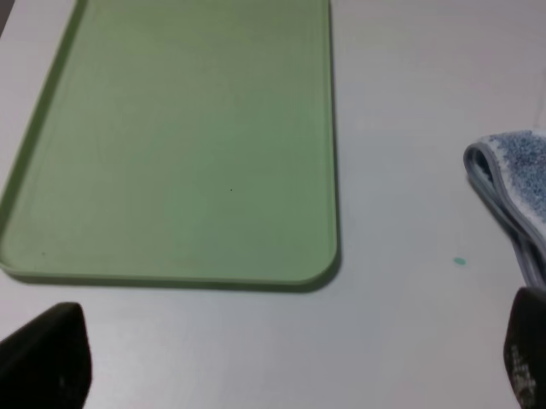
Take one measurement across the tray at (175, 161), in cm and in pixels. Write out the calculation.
Physical size ~ 27.2 cm
Edge pixels: (22, 144), (333, 144)
Apparent size = 333 - 22 = 311 px
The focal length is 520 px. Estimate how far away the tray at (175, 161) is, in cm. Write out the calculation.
Distance from the camera = focal length * physical size / apparent size = 520 * 27.2 / 311 = 45.5 cm
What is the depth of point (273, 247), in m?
0.406
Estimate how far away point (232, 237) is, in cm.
41.1
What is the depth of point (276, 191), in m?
0.437
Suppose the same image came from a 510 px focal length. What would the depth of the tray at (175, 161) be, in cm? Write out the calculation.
Distance from the camera = focal length * physical size / apparent size = 510 * 27.2 / 311 = 44.6 cm
